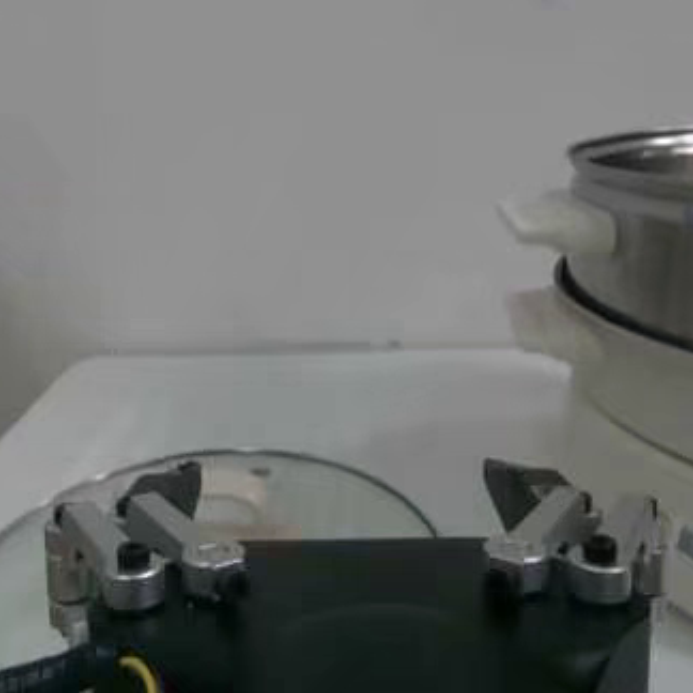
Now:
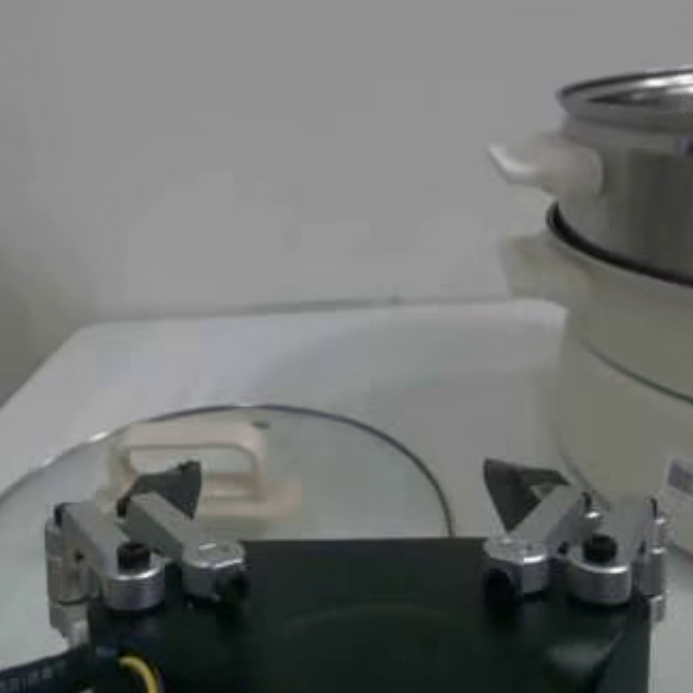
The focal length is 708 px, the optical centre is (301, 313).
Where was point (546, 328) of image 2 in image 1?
[551, 381]
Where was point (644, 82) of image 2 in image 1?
[651, 140]
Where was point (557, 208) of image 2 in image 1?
[565, 265]
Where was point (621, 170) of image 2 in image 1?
[631, 234]
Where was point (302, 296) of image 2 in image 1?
[301, 336]
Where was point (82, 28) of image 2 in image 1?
[91, 65]
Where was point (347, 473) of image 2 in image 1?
[348, 524]
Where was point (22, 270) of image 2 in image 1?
[20, 302]
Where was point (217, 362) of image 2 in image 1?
[215, 402]
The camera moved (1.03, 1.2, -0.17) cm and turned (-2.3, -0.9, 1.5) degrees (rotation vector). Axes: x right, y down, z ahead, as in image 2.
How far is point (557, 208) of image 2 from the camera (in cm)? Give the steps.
Match in image 1: (565, 265)
Lens distortion: small
Without the rotation = (565, 265) rotated by (2.3, 0.9, -1.5) degrees = (577, 229)
Shift in y = 229 - 208 = 21 px
Pixels from centre = 229 - 313 = -84 px
Depth = (focal length * move down - pixels from centre * move ahead) / shift = (708 * 1.2 - (-84) * (-0.17)) / 21 = (849.6 - 14.28) / 21 = 835.32 / 21 = 39.8 cm
